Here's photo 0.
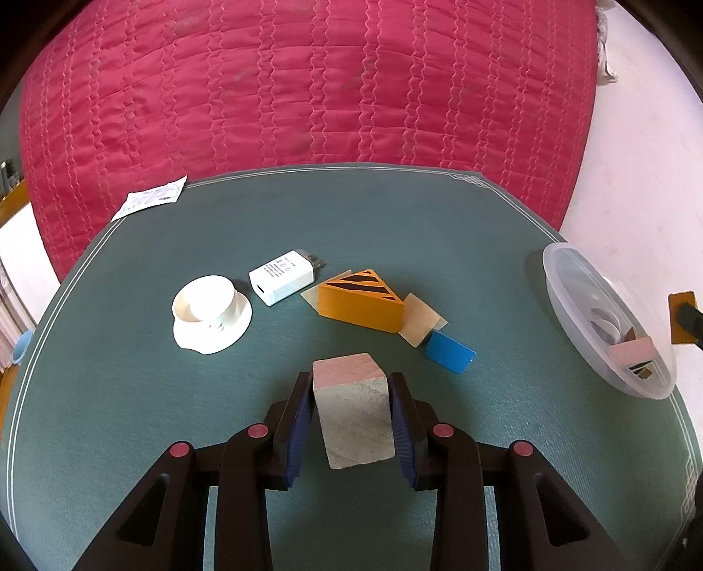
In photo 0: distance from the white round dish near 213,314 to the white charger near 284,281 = 2 in
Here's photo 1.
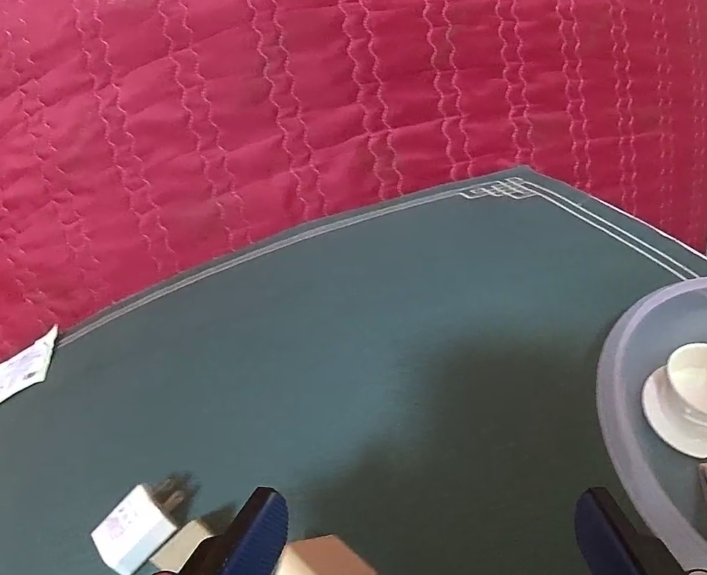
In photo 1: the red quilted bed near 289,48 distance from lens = 18 in
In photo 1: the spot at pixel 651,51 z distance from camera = 21 in
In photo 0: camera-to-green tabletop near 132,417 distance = 5 in
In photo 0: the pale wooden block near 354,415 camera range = 4 in
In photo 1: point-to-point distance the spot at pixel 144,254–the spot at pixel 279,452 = 15 in
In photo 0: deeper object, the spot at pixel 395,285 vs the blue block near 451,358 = the spot at pixel 395,285
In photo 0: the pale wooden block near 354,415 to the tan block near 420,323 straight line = 4 in
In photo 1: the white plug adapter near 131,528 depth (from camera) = 7 in
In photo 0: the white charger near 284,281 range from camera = 8 in
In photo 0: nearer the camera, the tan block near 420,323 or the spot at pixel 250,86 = the tan block near 420,323
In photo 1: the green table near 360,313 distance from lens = 13 in
